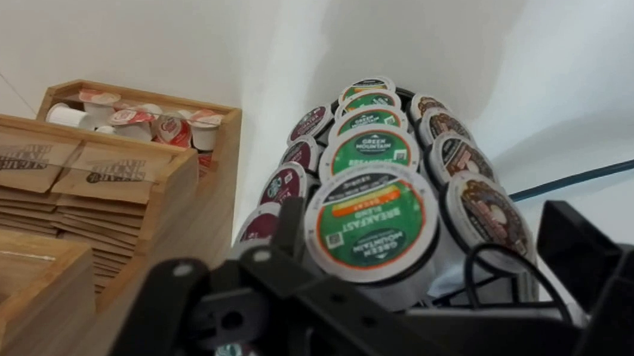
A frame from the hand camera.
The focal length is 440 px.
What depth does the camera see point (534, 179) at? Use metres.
Close to 0.441 m.
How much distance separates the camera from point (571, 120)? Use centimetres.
Point (571, 120) sits about 41.6 cm away.
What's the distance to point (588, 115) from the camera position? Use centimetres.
Point (588, 115) sits about 41.3 cm away.
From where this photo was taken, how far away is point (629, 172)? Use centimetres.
Point (629, 172) sits about 42.8 cm away.
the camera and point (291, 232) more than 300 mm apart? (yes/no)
no
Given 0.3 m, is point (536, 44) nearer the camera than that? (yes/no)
no
